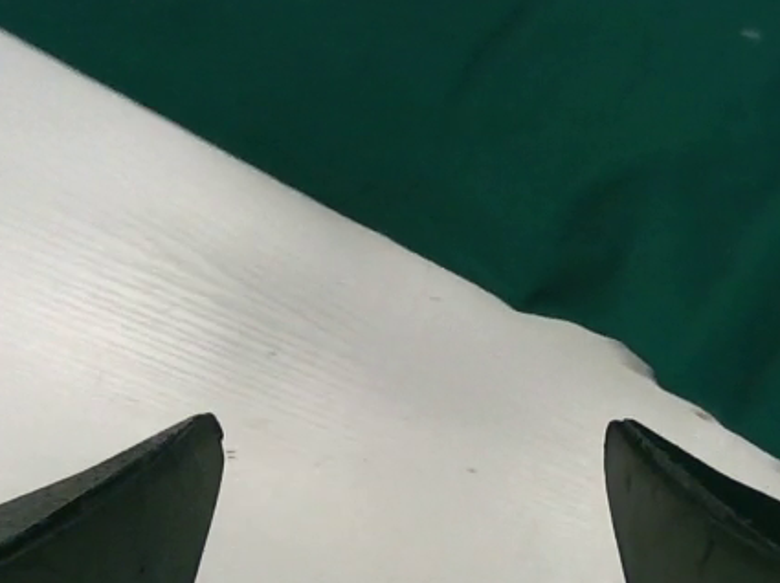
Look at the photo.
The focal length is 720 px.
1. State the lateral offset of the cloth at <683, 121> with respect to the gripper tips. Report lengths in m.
0.11 m to the right to line up with the cloth at <683, 121>.
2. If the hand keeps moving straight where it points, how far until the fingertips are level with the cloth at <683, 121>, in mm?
191 mm ahead.
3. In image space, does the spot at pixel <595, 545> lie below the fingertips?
Yes.
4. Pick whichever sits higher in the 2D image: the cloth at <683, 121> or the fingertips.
The cloth at <683, 121> is higher in the 2D image.
